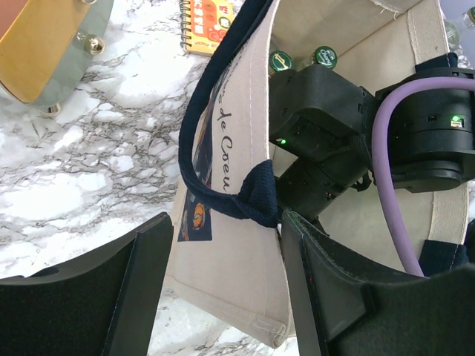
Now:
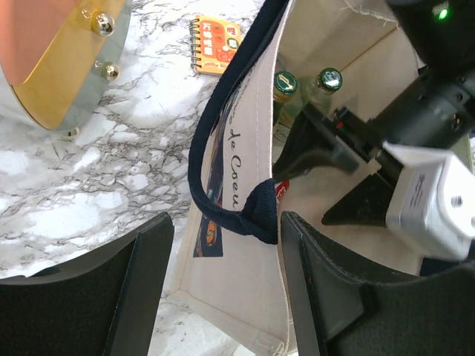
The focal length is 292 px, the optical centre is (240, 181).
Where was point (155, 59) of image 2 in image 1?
[143, 36]
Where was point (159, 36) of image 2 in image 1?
[148, 11]
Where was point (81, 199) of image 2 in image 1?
[62, 179]
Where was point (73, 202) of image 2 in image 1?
[54, 182]
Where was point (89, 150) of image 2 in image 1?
[71, 129]
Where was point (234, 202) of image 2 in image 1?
[225, 185]
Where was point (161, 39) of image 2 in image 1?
[149, 15]
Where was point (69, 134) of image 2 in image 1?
[49, 110]
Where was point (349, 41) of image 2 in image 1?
[346, 23]
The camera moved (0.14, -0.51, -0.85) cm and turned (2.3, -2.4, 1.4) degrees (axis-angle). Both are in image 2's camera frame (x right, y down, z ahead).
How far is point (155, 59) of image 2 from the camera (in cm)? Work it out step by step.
Same point in image 1: (143, 36)
Lens distortion: small
With the camera's turn undone = (143, 36) rotated by (-2.3, 2.4, -1.4) degrees = (155, 54)
Parallax in y = 54 - 59 = -5 px, too small to triangulate
Estimated depth ~ 44.8 cm
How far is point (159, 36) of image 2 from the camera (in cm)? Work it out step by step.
Same point in image 1: (148, 11)
Lens distortion: small
With the camera's turn undone = (148, 11) rotated by (-2.3, 2.4, -1.4) degrees = (159, 30)
Parallax in y = 30 - 36 = -6 px, too small to triangulate
Estimated depth ~ 46.0 cm
